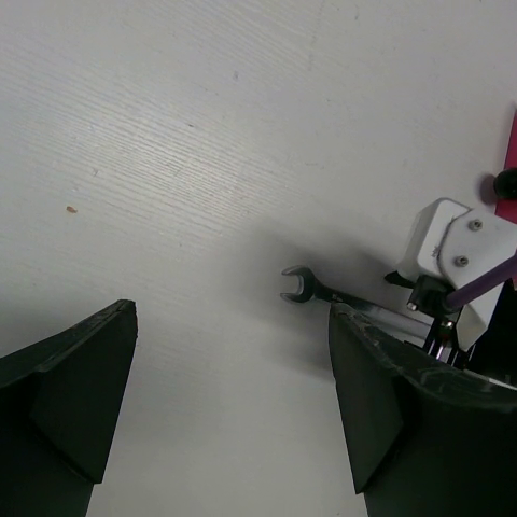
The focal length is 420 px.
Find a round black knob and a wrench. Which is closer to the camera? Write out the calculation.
Round black knob: pixel (514, 182), depth ≈ 37.8 cm
Wrench: pixel (310, 290), depth ≈ 34.3 cm
Comparison: 34.3 < 37.8
Closer to the camera: wrench
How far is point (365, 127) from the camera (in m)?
0.354
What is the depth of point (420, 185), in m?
0.379
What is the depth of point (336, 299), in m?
0.353
